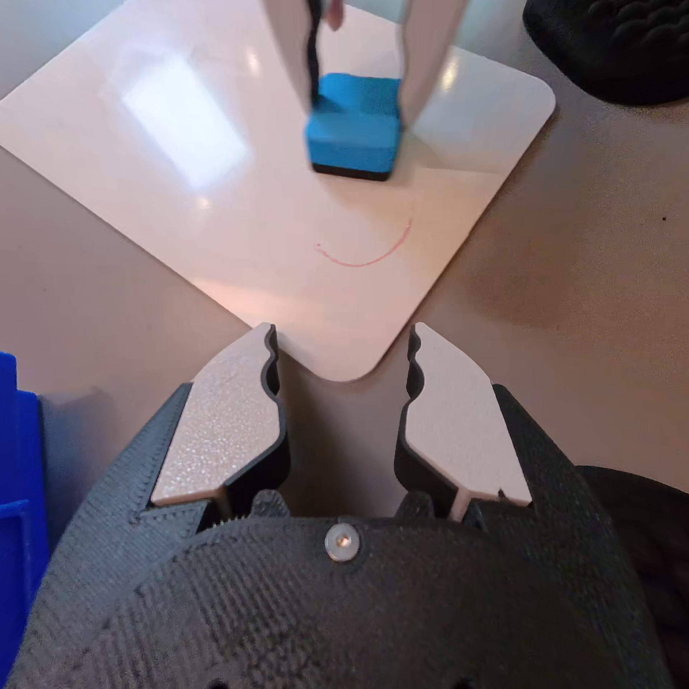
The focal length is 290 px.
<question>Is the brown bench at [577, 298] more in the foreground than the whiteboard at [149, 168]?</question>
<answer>Yes</answer>
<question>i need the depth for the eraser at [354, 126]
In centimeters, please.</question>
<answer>15.4 centimeters</answer>
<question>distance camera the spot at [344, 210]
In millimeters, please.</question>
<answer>167 millimeters</answer>
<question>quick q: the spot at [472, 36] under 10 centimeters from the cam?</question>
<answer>No</answer>
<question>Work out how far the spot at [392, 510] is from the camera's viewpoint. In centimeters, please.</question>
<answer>12.6 centimeters</answer>
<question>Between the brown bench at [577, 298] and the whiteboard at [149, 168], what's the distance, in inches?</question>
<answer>10.2 inches</answer>
